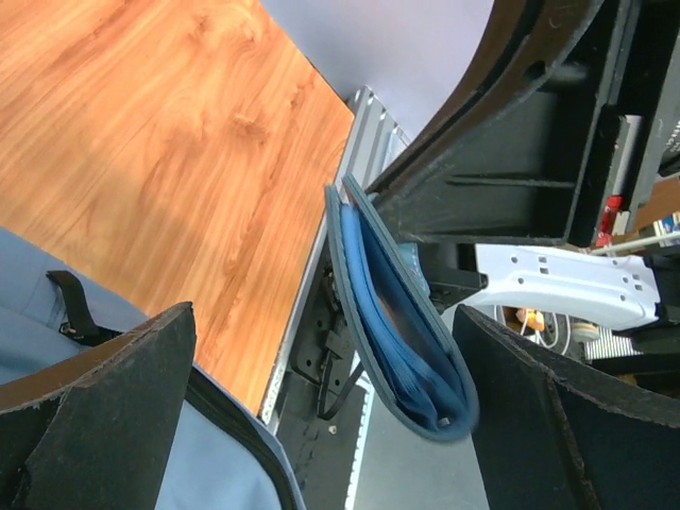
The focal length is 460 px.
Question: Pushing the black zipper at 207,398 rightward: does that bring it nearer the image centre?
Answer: yes

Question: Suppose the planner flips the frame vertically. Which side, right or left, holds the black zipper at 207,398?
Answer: left

